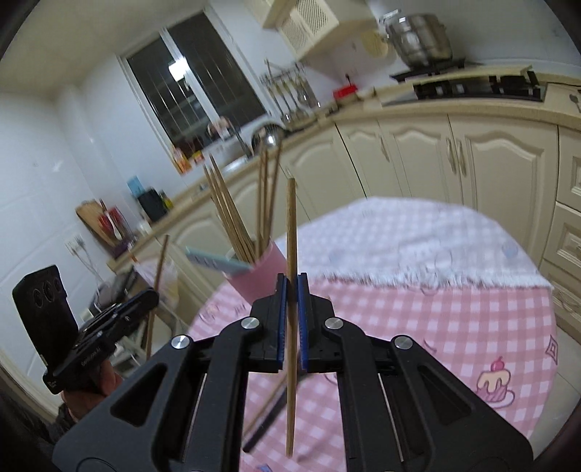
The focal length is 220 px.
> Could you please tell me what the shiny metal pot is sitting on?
A stovetop on the counter
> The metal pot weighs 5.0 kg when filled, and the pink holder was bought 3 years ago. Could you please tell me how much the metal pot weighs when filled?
The metal pot weighs 5.0 kg when filled.
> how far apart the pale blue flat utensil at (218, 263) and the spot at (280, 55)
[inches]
Close to 76.0 inches.
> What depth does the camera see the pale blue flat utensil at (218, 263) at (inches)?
Depth: 9.0 inches.
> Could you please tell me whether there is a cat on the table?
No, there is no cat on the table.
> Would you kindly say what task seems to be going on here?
The gripper seems to be handling long wooden sticks or utensils around a pink holder on the table.
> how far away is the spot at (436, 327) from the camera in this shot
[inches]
I'd estimate 7.2 inches.
